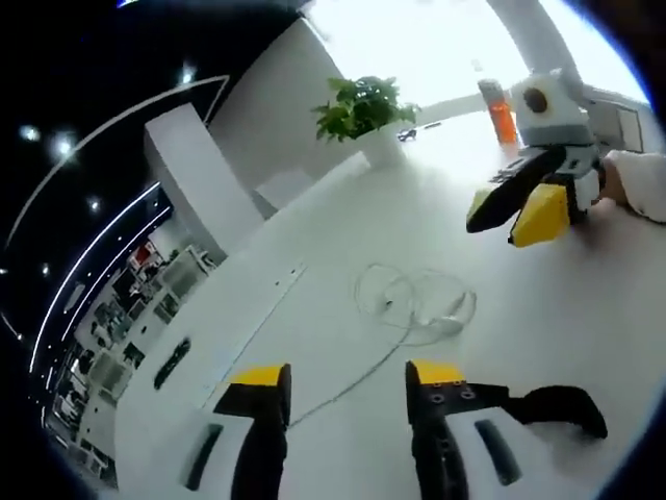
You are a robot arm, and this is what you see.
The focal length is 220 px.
| the surface at (249, 227) z distance from camera (inches) | 101.4 |
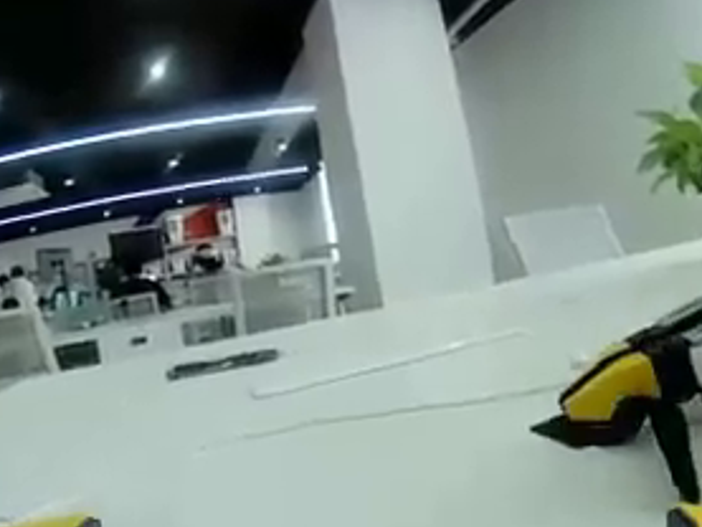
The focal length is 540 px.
| the surface at (637, 492) z distance from camera (inches) | 6.4 |
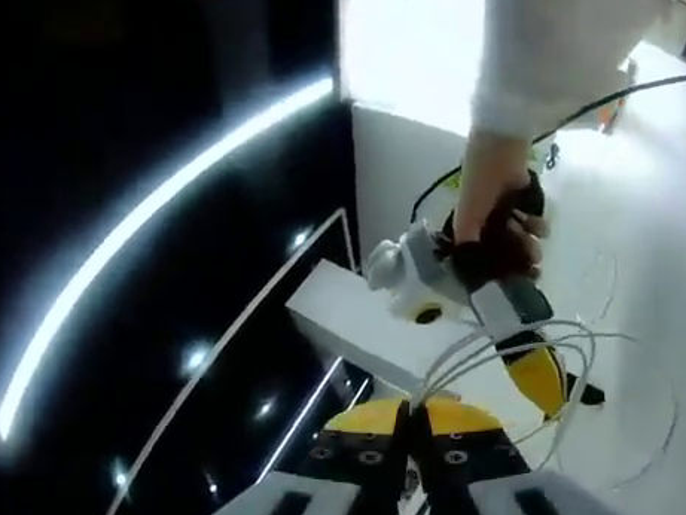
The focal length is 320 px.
| the surface at (155, 252) z distance from camera (inches) | 75.8 |
